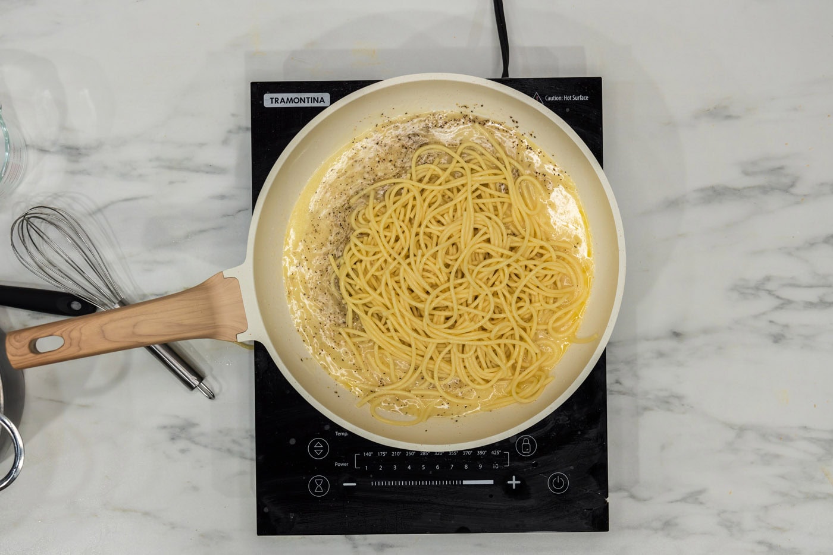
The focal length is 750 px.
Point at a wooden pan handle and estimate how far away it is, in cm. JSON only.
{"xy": [137, 325], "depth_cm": 54.6}
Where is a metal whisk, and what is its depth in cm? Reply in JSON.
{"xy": [83, 273], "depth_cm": 64.9}
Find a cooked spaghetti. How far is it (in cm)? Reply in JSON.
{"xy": [456, 284], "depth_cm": 60.2}
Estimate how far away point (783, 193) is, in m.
0.65
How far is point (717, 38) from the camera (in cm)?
64.8
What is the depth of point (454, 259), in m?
0.61
